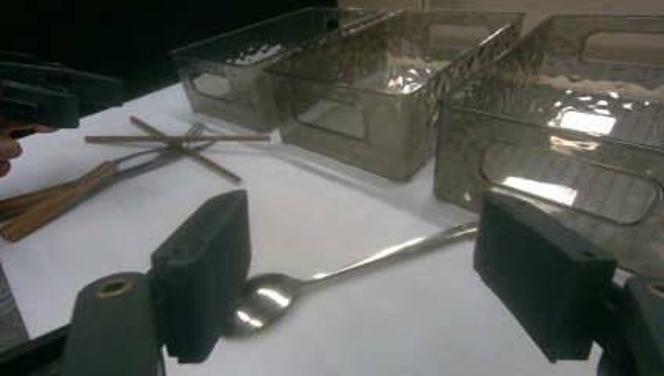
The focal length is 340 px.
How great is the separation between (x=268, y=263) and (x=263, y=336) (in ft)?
0.17

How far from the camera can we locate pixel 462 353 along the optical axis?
165 mm

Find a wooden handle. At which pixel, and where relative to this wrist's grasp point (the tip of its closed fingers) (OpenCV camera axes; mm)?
(54,204), offset (-245, 7, 175)

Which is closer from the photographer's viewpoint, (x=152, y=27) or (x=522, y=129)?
(x=522, y=129)

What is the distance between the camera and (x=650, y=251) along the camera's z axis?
0.569 ft

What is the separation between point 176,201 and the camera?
0.960ft

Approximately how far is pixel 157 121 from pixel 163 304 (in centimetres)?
43.5

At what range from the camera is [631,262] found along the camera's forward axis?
0.599 feet

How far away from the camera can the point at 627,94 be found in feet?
1.15

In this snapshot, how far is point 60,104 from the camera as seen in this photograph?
8.84 inches

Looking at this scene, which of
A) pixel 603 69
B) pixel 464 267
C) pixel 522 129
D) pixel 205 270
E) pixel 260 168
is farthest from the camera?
pixel 603 69

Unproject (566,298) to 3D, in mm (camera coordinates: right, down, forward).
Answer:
(40, 19, 57)

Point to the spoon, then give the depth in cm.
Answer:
[345,274], 21.2 cm

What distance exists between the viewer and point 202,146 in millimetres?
367

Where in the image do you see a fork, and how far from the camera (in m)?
(160, 154), 0.364 m

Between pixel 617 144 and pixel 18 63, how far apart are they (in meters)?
0.42

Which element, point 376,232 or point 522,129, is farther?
point 376,232

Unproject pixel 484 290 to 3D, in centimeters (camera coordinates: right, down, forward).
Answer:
(8.7, 5.8, 19.2)

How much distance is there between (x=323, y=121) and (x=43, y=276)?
0.24 meters

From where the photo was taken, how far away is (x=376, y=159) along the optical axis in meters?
0.28
